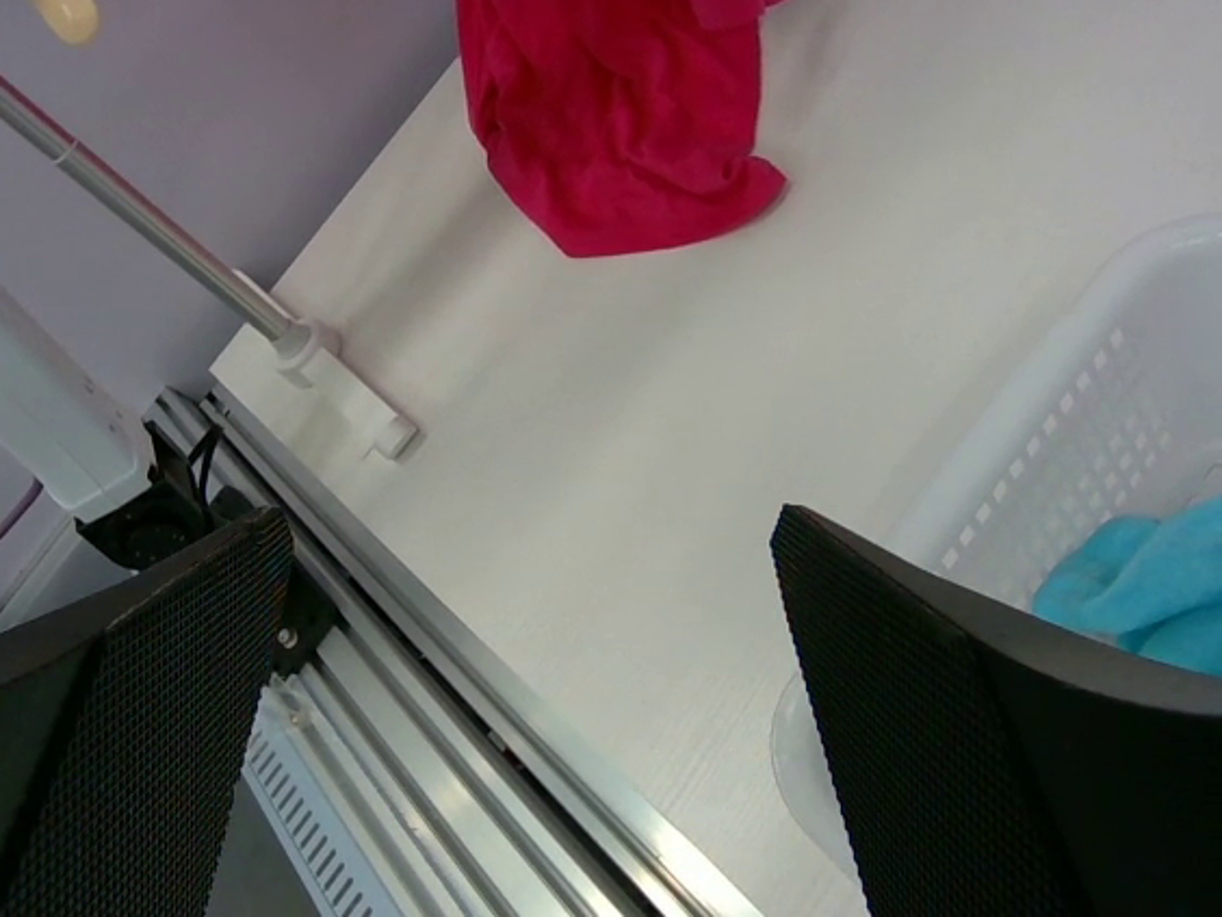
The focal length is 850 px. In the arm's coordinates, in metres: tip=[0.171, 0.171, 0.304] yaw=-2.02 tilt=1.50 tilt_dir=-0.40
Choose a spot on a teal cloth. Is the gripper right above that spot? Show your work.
Teal cloth: at (1142, 582)
Spot straight below the gripper: (901, 793)
Gap right in the image ~ 0.108 m
Gap up in the image ~ 0.051 m
Image right, in the arm's axes = (cos(yaw), sin(yaw)) = (cos(-2.02), sin(-2.02)) = (-0.434, -0.901)
Image up, in the arm's axes = (-sin(yaw), cos(yaw)) = (0.901, -0.434)
Move = gap right * image right + gap up * image up = 0.108 * (-0.434, -0.901) + 0.051 * (0.901, -0.434) = (-0.001, -0.119) m
Target = tip + move = (0.171, 0.171) + (-0.001, -0.119) = (0.170, 0.052) m
Length of the move = sqrt((-0.001)**2 + (-0.119)**2) = 0.119 m
Lined up (within 0.02 m)? 0.119 >= 0.02, so no
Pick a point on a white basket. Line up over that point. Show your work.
White basket: at (1103, 428)
Spot straight below the gripper: (901, 793)
Gap right in the image ~ 0.116 m
Gap up in the image ~ 0.108 m
Image right, in the arm's axes = (cos(yaw), sin(yaw)) = (cos(-2.02), sin(-2.02)) = (-0.434, -0.901)
Image up, in the arm's axes = (-sin(yaw), cos(yaw)) = (0.901, -0.434)
Move = gap right * image right + gap up * image up = 0.116 * (-0.434, -0.901) + 0.108 * (0.901, -0.434) = (0.047, -0.151) m
Target = tip + move = (0.171, 0.171) + (0.047, -0.151) = (0.218, 0.020) m
Length of the move = sqrt(0.047**2 + (-0.151)**2) = 0.158 m
Lined up before the move (within 0.02 m)? 0.158 >= 0.02, so no
